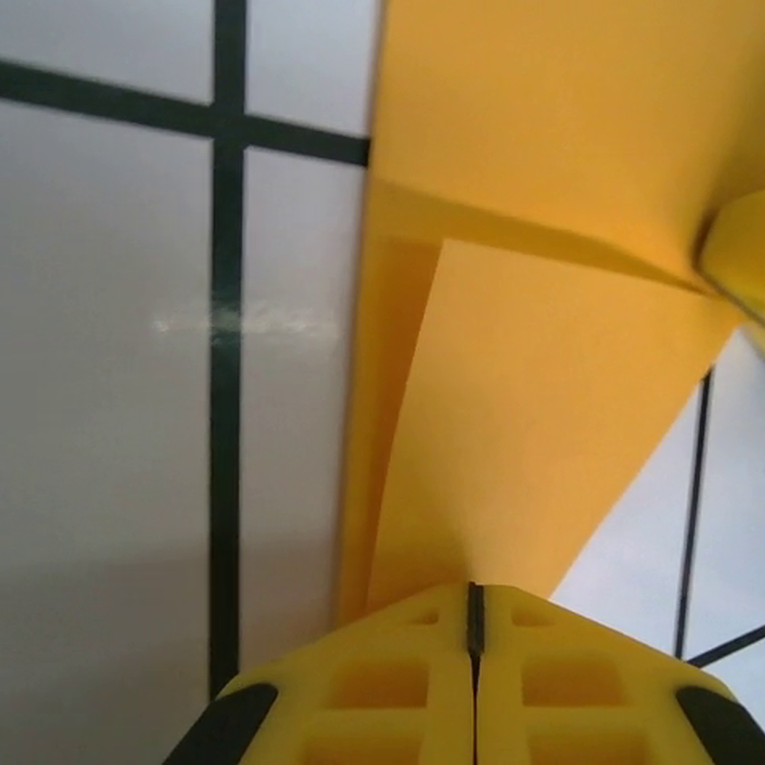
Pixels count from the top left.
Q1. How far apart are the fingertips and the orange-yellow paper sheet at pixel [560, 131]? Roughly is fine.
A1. 3 inches.

